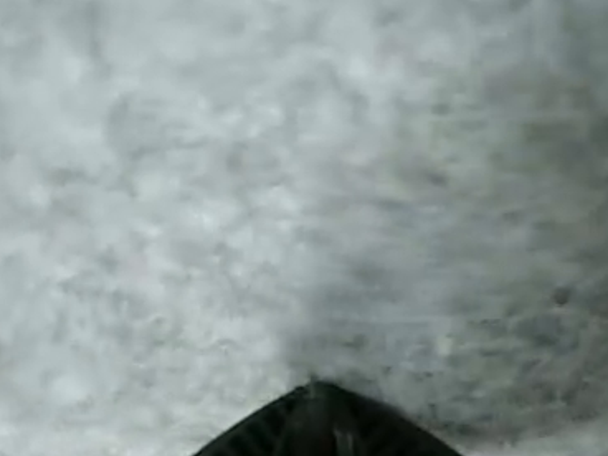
camera-to-spot at (395, 382) distance = 13.5 centimeters
the spot at (369, 420) depth value = 11.8 centimeters
the spot at (408, 441) → the spot at (200, 412) length = 5.1 centimeters
